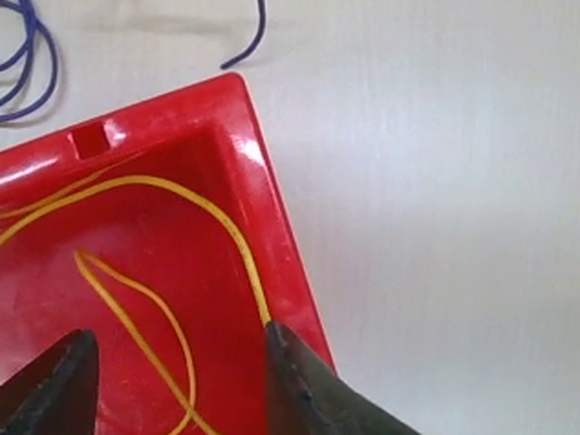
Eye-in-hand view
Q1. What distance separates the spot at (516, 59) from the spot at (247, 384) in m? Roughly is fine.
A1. 0.14 m

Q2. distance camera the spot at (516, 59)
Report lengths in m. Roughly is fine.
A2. 0.25 m

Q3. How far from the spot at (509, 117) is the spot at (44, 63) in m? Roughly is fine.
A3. 0.15 m

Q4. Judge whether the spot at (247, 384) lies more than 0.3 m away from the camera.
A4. no

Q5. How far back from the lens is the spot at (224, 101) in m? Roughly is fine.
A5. 0.16 m

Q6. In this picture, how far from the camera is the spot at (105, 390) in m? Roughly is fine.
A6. 0.22 m

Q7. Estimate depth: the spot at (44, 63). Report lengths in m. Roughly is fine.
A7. 0.22 m

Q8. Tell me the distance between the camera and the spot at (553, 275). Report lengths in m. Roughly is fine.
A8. 0.25 m

